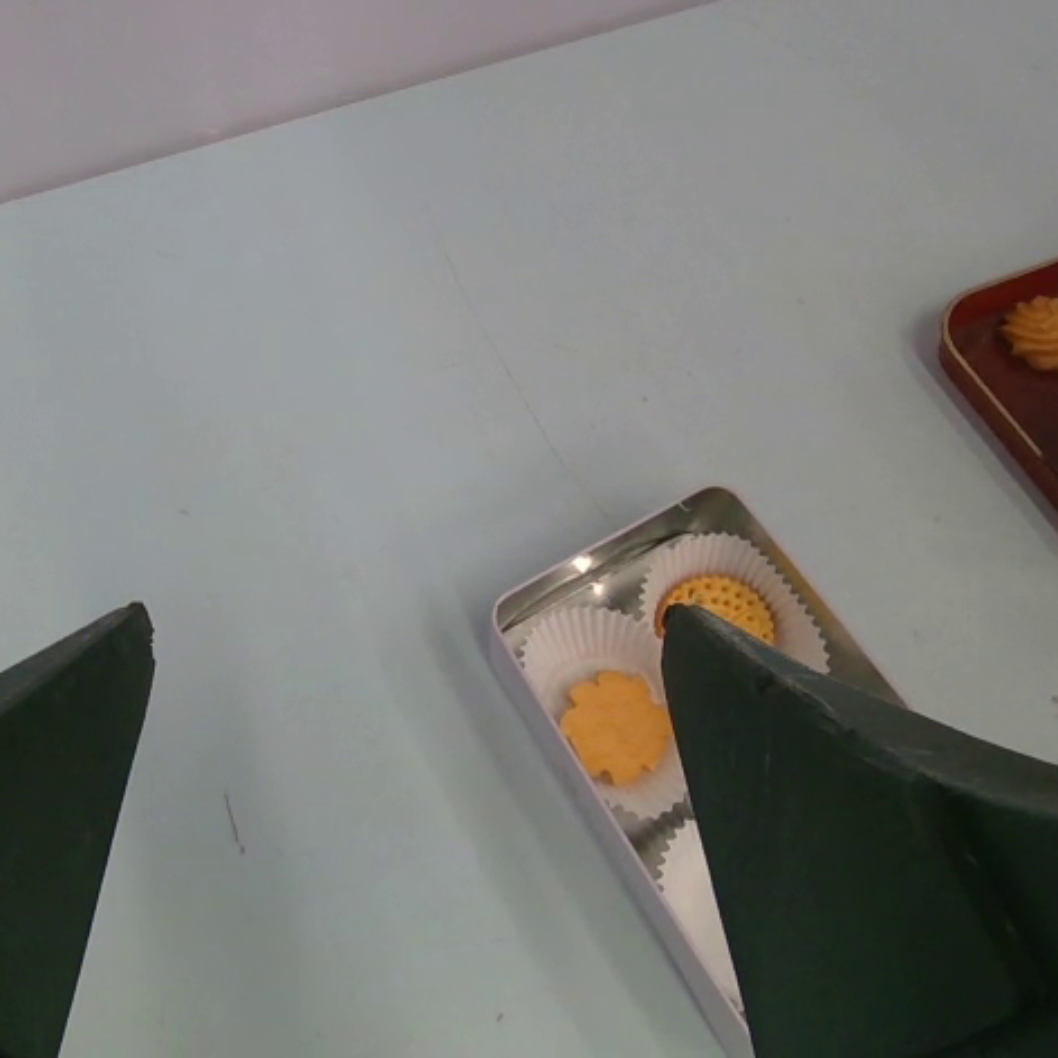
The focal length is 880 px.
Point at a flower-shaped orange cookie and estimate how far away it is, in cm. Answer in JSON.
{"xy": [617, 727], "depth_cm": 34.3}
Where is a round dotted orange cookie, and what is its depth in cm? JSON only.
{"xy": [731, 599], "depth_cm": 36.2}
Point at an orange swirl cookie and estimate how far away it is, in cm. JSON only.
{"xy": [1050, 330], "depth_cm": 41.2}
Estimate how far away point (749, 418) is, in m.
0.418
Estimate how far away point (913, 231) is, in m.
0.461
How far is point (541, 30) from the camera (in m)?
0.532
